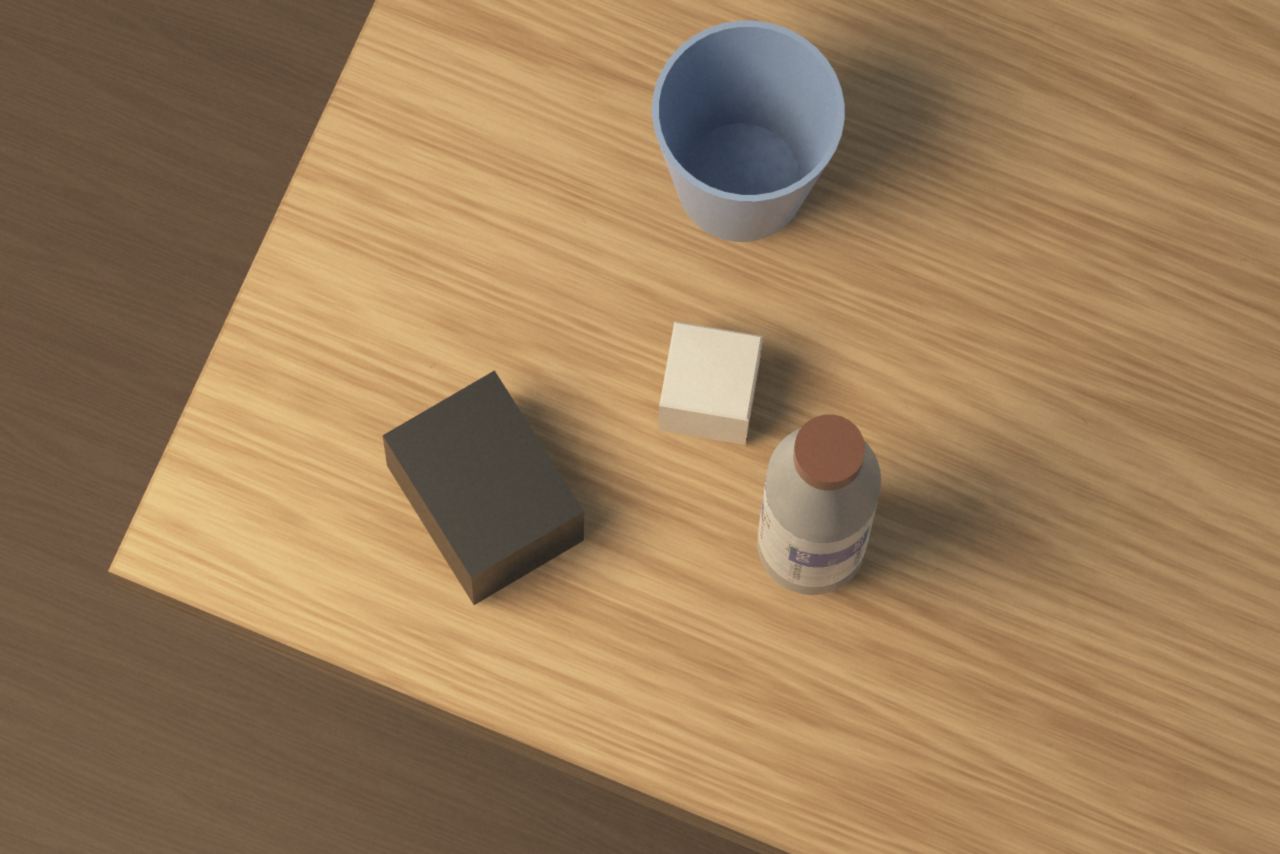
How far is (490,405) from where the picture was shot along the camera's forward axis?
2012mm

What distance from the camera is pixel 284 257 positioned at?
2.08 m

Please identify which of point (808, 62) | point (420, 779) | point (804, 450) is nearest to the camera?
point (804, 450)

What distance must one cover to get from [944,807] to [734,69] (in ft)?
1.15

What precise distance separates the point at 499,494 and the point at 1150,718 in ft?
1.02

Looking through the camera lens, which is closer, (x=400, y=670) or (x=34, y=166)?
(x=400, y=670)

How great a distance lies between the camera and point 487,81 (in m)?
2.11

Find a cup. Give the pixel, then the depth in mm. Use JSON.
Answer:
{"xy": [746, 126], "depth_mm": 2100}

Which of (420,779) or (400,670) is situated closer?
(400,670)

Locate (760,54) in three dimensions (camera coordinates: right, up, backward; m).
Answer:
(0.055, 0.169, -2.039)

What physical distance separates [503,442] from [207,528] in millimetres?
147

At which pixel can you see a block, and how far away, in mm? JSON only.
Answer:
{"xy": [484, 487], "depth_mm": 2001}

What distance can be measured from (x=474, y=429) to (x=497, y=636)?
9.7cm

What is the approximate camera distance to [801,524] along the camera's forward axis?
1936 mm

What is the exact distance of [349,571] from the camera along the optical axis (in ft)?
6.69

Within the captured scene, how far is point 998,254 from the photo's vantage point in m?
2.09

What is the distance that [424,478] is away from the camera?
2.00 m

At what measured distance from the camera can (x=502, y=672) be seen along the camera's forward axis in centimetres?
202.8

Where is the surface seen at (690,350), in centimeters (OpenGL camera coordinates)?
(2.3, 3.5, -203.0)
